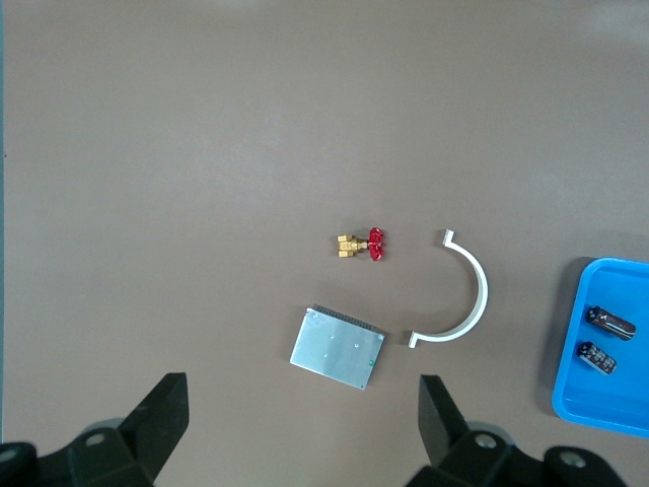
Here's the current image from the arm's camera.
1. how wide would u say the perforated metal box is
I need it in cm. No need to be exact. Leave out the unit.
13
